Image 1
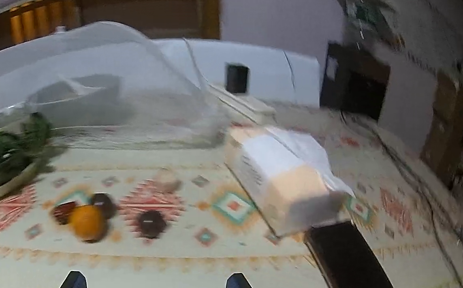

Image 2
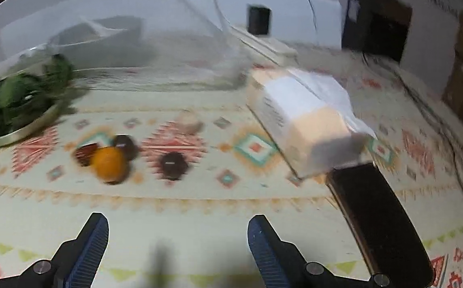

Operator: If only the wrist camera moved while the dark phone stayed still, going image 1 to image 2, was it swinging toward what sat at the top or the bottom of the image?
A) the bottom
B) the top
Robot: A
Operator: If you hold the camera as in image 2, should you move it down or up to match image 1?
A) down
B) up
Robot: B
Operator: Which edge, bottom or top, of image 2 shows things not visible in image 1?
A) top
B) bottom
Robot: B
